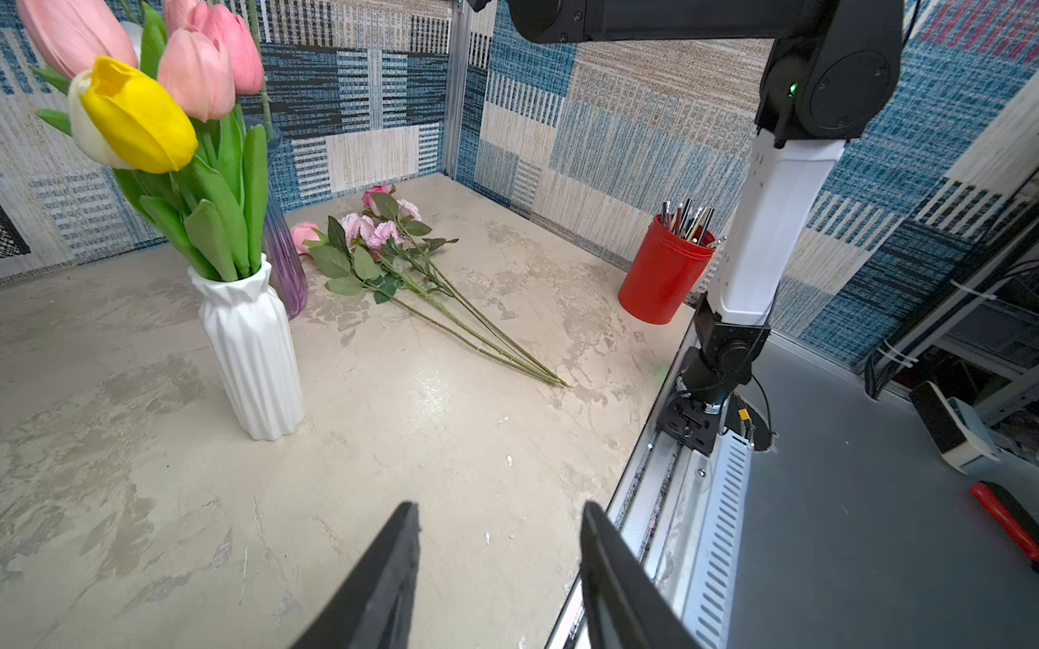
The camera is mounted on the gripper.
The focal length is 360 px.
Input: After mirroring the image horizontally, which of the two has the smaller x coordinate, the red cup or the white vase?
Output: the red cup
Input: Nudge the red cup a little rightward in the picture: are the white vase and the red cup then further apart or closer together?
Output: further apart
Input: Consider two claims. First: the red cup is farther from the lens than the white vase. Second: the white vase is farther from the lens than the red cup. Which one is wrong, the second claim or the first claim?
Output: the second claim
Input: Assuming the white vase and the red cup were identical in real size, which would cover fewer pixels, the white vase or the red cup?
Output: the red cup
